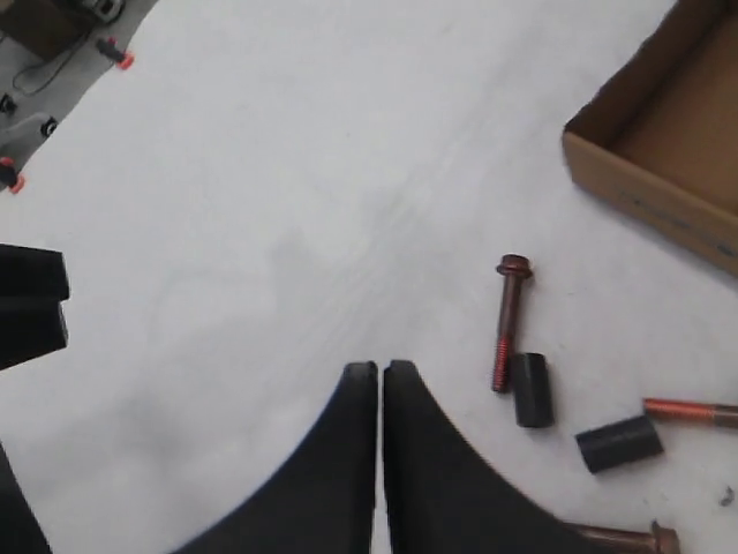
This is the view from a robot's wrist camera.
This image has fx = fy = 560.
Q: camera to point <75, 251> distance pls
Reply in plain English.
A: Somewhere near 460 mm.
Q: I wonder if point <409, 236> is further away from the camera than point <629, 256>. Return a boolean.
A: True
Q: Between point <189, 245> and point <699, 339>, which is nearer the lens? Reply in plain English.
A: Pretty sure it's point <699, 339>.
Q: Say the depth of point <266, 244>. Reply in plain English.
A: Its depth is about 385 mm.
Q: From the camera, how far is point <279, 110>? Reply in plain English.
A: The camera is 431 mm from point <279, 110>.
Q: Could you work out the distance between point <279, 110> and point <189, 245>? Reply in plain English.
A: My estimate is 122 mm.
